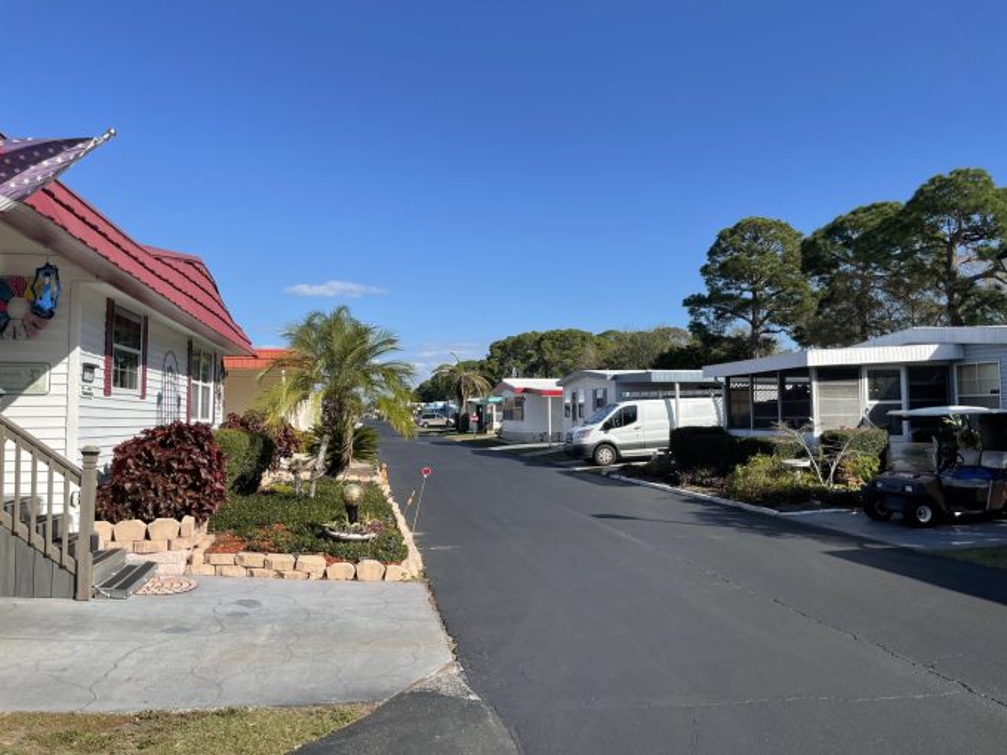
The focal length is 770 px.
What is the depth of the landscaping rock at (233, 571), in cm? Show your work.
Edges: (216, 570), (247, 571)
Actual size ≈ 32.8 cm
Apparent size = √((247 - 216)² + (571 - 570)²) = 31 px
Distance from the camera = focal length · actual size / apparent size = 770 · 32.8 / 31 = 814.7 cm
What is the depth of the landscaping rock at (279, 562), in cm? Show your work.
Edges: (264, 561), (294, 563)
Actual size ≈ 32.3 cm
Apparent size = √((294 - 264)² + (563 - 561)²) = 30 px
Distance from the camera = focal length · actual size / apparent size = 770 · 32.3 / 30 = 829.0 cm
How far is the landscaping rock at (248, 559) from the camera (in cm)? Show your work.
Edges: (235, 558), (264, 561)
Actual size ≈ 30.9 cm
Apparent size = √((264 - 235)² + (561 - 558)²) = 29 px
Distance from the camera = focal length · actual size / apparent size = 770 · 30.9 / 29 = 820.4 cm
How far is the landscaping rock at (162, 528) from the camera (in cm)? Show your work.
Edges: (147, 529), (179, 529)
Actual size ≈ 34.1 cm
Apparent size = 179 - 147 = 32 px
Distance from the camera = focal length · actual size / apparent size = 770 · 34.1 / 32 = 820.5 cm
